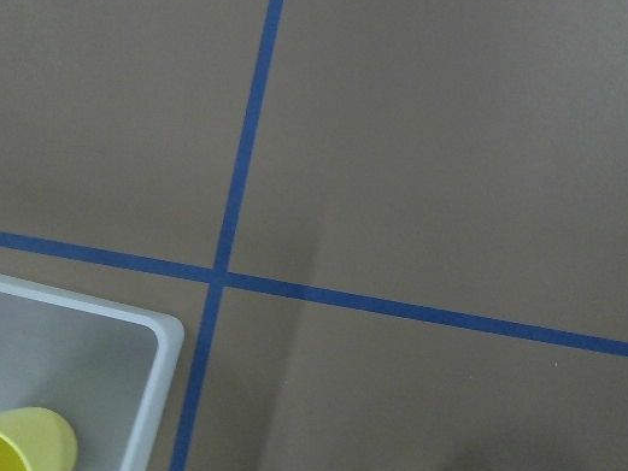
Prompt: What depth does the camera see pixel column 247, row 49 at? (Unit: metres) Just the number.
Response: 0.391

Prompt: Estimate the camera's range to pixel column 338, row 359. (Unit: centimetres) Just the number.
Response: 37.7

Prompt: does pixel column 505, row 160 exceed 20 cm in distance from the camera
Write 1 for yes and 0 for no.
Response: 1

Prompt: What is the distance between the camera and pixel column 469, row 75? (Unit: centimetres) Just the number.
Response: 39.6

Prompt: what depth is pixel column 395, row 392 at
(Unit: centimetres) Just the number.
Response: 37.6

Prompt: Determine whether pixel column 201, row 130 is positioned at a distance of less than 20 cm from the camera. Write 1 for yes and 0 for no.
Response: 0

